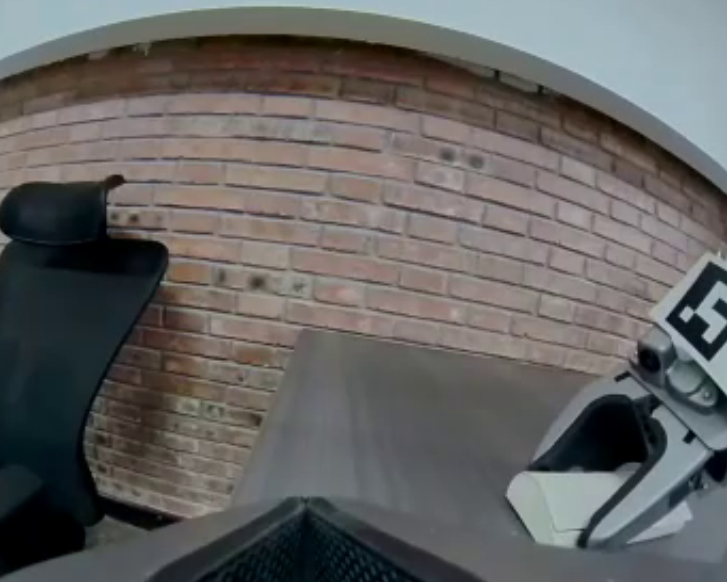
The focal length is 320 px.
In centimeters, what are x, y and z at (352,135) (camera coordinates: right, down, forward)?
(-1.6, -34.9, 70.8)

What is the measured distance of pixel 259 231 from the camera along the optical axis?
2.303ft

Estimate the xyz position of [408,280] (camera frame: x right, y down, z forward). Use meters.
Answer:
(0.101, -0.025, 0.742)

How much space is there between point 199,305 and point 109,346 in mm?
255

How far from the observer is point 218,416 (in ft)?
2.36

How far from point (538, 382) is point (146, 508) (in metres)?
1.14

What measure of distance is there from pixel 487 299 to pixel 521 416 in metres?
0.40

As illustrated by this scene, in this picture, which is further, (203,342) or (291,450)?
(203,342)

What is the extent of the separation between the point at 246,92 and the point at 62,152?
53.7cm

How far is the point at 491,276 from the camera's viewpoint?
0.76 metres

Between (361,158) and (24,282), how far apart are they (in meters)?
0.81

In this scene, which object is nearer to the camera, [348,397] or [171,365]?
[348,397]

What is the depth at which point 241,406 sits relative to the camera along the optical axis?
2.376 feet

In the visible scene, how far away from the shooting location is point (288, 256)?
713mm

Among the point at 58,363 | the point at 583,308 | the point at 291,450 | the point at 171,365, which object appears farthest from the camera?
the point at 583,308

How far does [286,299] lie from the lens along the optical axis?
28.27 inches

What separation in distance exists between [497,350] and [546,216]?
13.61 inches

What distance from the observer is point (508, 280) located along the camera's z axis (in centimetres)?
76.5

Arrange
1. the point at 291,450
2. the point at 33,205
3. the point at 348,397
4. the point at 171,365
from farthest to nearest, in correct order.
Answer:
the point at 171,365 > the point at 33,205 > the point at 348,397 > the point at 291,450

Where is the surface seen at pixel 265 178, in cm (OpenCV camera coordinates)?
(-21.2, -25.9, 69.6)

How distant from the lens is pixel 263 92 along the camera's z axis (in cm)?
68.2

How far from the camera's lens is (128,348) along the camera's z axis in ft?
2.25
